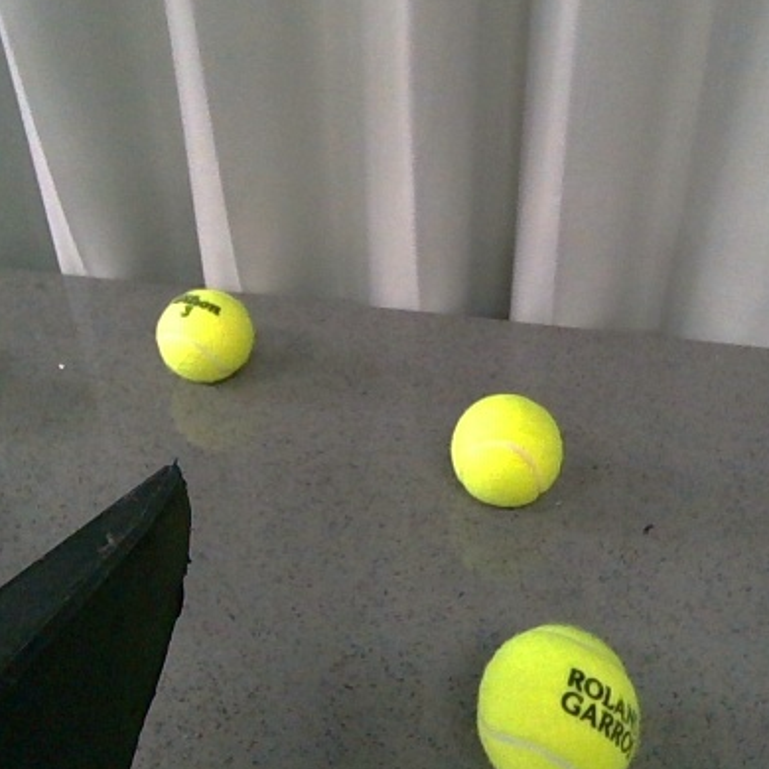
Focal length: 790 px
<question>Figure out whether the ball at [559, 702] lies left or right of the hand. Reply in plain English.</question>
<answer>To line up with the ball at [559, 702], the gripper must shift right.</answer>
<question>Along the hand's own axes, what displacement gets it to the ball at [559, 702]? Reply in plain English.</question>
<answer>The TCP reaches the ball at [559, 702] after a tool-frame translation of 39 mm right, 223 mm down and 120 mm forward.</answer>
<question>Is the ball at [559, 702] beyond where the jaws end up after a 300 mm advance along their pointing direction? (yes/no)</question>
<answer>no</answer>
